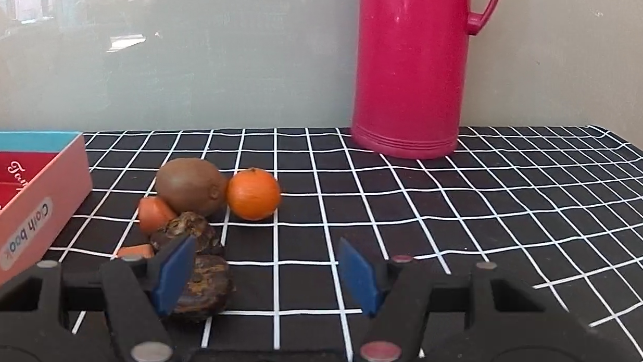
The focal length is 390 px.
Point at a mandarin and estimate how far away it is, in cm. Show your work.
Pixel: (253, 195)
Endpoints: (226, 194), (280, 194)
Span in pixels = 280 - 226 = 54 px
Actual span ≈ 4.2 cm
Distance from the camera = focal length × actual span / span in pixels = 390 × 4.2 / 54 = 30.3 cm
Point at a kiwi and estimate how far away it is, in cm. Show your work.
Pixel: (188, 187)
Endpoints: (155, 181), (226, 192)
Span in pixels = √((226 - 155)² + (192 - 181)²) = 72 px
Actual span ≈ 5.7 cm
Distance from the camera = focal length × actual span / span in pixels = 390 × 5.7 / 72 = 30.9 cm
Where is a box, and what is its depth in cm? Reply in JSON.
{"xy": [32, 228], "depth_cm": 23.4}
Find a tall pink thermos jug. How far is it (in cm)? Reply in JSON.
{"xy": [417, 4], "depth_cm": 35.8}
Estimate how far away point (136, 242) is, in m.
0.274
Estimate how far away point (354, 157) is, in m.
0.412
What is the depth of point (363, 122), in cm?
43.6
